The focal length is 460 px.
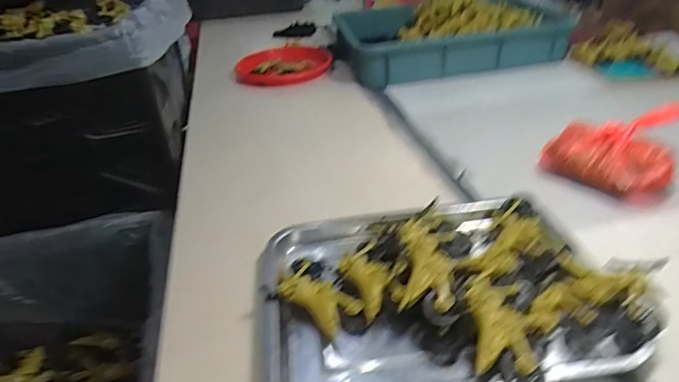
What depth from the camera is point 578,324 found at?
44.2 centimetres

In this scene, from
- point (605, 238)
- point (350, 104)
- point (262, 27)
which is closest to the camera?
point (605, 238)

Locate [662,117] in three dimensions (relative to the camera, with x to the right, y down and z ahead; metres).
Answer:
(0.433, -0.098, 0.620)

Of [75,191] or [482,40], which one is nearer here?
[75,191]

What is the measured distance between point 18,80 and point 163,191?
264 millimetres

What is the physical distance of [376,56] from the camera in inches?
39.58

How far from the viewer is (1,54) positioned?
593mm

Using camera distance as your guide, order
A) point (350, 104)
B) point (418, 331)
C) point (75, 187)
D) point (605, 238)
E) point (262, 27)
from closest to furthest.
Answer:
point (418, 331) → point (605, 238) → point (75, 187) → point (350, 104) → point (262, 27)

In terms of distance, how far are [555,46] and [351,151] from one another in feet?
1.84

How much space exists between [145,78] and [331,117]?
46.9cm

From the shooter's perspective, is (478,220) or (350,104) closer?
(478,220)

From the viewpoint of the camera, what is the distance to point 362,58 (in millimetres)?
1006

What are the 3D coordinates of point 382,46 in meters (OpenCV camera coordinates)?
(0.092, -0.312, 0.999)

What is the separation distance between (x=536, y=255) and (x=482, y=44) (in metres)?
0.66

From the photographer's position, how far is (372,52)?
100.0 cm

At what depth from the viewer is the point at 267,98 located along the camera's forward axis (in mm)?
1081

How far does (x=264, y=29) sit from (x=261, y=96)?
24.42 inches

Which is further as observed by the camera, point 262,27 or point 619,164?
point 262,27

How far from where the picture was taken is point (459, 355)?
435mm

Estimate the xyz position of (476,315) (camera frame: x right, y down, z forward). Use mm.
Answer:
(127, 115, 428)

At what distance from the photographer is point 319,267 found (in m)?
0.53

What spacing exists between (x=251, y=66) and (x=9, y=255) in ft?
2.17

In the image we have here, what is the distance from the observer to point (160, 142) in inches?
29.19
